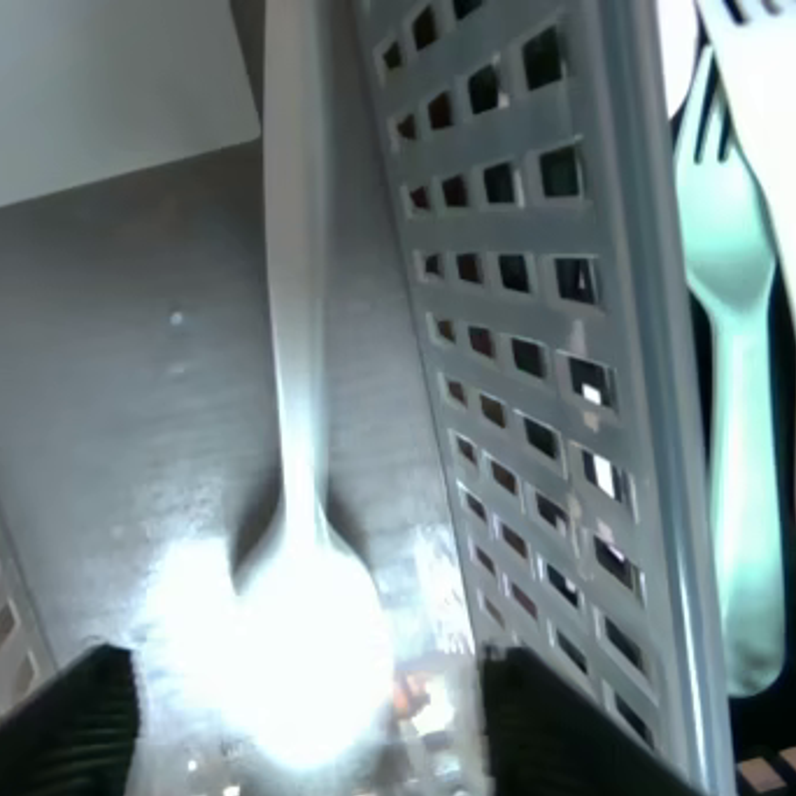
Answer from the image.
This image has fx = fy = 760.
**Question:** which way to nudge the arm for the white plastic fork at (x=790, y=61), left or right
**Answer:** right

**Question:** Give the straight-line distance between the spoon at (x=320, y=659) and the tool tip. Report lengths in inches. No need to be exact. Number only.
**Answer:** 4

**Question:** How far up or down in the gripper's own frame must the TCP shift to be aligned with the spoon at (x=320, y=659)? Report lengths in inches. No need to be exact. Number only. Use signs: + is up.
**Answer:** -3

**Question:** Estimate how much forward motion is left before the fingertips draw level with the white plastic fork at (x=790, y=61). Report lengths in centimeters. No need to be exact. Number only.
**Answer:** 10

